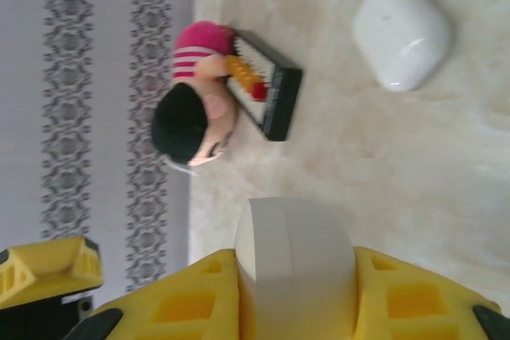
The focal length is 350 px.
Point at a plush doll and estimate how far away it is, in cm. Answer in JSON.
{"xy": [194, 118], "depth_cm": 37.1}
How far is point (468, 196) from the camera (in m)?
0.159
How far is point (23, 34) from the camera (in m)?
0.568
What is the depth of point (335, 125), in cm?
25.0
